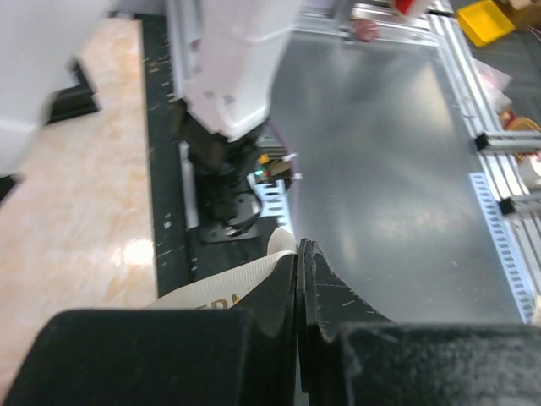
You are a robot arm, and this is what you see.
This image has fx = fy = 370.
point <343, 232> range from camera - 499 millimeters
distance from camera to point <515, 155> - 655 millimeters
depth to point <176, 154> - 485 millimeters
